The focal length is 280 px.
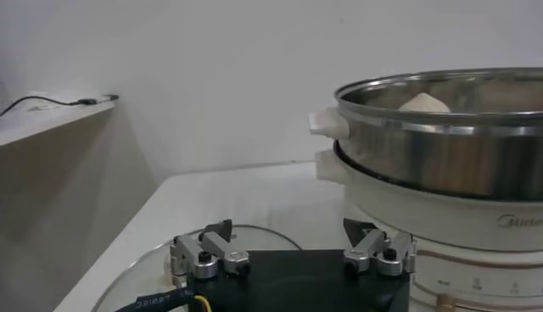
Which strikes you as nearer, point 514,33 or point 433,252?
point 433,252

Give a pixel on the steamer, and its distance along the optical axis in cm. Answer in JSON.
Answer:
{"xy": [441, 144], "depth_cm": 23.4}

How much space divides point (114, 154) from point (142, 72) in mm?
233

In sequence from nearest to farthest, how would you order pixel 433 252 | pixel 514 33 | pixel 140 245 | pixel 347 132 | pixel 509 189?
pixel 509 189 < pixel 433 252 < pixel 347 132 < pixel 140 245 < pixel 514 33

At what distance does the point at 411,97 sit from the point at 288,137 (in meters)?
0.32

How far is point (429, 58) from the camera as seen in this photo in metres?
0.64

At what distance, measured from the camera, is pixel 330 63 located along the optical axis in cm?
64.4

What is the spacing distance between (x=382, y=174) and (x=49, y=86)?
0.78 m

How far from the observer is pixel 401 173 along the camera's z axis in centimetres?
26.4

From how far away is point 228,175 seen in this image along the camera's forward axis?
0.70m

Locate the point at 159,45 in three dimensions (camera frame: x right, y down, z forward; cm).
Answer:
(-25.7, -26.3, 63.6)

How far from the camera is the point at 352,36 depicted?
0.62 meters

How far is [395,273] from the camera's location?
14.8 centimetres

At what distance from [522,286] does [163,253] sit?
44.6 cm

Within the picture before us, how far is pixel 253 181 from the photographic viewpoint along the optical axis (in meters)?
0.66

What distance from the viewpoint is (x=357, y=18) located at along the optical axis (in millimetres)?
609

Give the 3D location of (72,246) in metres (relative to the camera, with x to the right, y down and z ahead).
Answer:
(-0.600, 0.258, 0.836)

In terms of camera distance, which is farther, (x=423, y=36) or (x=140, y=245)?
(x=423, y=36)
